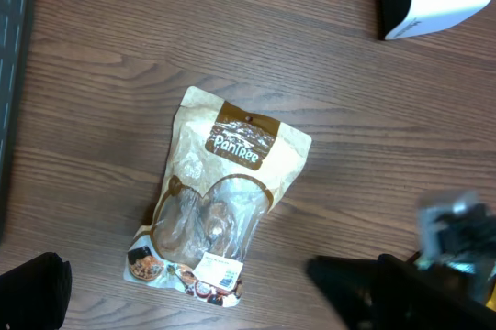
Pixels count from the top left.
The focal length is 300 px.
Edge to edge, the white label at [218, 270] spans 33 mm.
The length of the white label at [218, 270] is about 47 mm.
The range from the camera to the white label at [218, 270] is 326 mm.
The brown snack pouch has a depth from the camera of 337 mm.
